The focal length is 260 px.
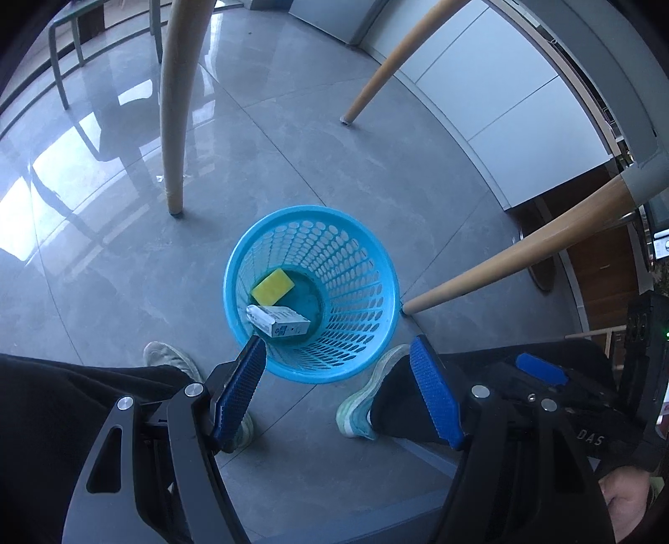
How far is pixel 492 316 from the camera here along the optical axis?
0.85 m

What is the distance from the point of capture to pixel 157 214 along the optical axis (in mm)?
498

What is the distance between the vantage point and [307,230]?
42.9 cm

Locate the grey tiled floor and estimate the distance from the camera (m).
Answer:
(292, 159), 0.668 m

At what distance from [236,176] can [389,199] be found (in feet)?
1.50

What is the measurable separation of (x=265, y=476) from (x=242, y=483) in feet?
0.21

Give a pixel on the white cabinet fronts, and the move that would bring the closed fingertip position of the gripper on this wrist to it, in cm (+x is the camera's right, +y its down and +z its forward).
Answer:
[514,104], offset (71.6, -72.8, 54.3)

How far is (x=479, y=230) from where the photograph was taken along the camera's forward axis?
36.38 inches

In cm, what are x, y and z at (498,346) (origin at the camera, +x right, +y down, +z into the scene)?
(63.6, 27.7, 84.3)

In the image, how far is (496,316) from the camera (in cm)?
86.4

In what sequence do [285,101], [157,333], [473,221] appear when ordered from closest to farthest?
[157,333], [285,101], [473,221]

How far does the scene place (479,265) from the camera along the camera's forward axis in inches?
16.33

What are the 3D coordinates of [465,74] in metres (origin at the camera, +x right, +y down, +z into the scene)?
(0.543, -0.857, 0.735)

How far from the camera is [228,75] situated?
0.65m

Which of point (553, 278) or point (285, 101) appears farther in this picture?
point (553, 278)

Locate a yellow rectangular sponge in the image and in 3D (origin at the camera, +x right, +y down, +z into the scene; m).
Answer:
(273, 287), at (-0.142, 0.024, 0.553)

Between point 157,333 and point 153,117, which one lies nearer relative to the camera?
point 157,333

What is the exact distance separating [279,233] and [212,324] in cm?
26.8

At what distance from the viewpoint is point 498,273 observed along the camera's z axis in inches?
14.69

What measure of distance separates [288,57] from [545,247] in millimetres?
1122
